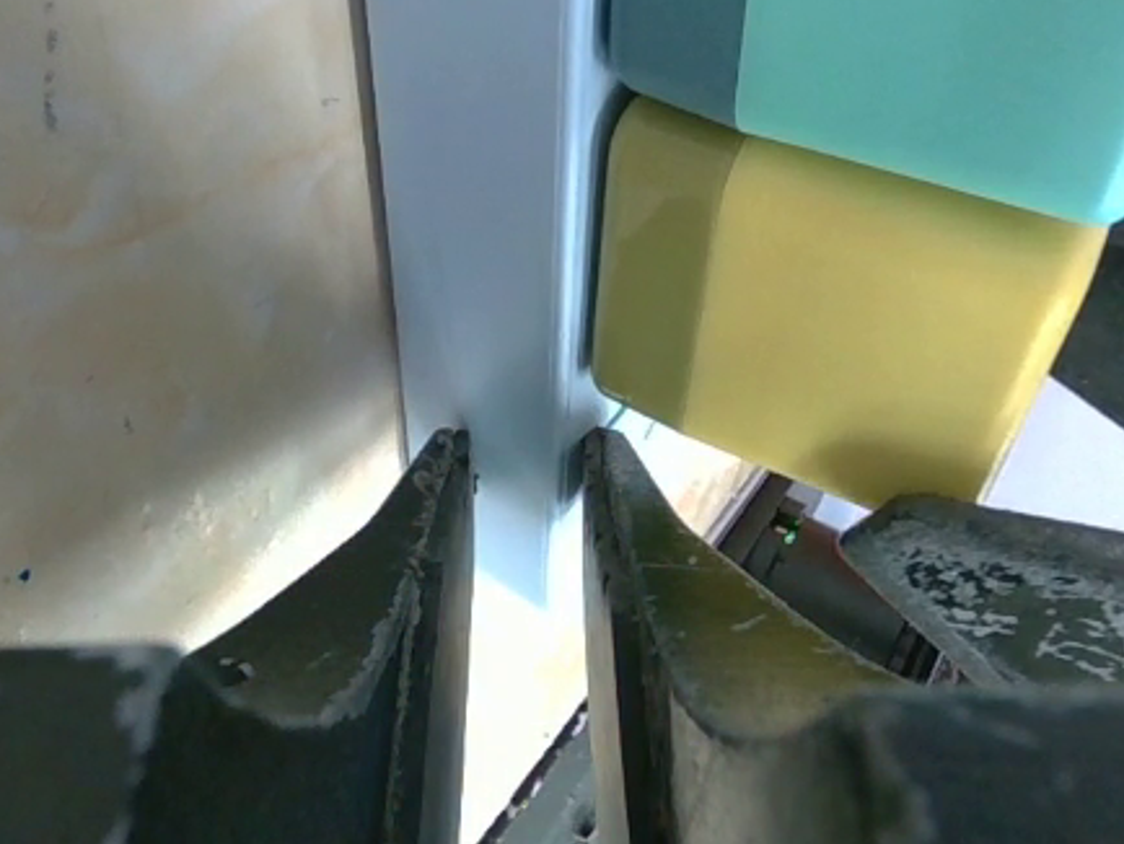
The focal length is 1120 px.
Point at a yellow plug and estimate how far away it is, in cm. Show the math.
Position in the image: (819, 299)
Opposite edges: (599, 257), (1042, 383)
Size in pixels = √((1042 − 599)² + (383 − 257)²) = 461 px
Physical size ≈ 4.4 cm
Depth = focal length × physical size / size in pixels = 1120 × 4.4 / 461 = 10.7 cm
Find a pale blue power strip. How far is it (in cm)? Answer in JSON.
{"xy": [485, 78], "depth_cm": 10.9}
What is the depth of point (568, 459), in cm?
14.1
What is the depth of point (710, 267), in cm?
11.1
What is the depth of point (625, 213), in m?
0.113
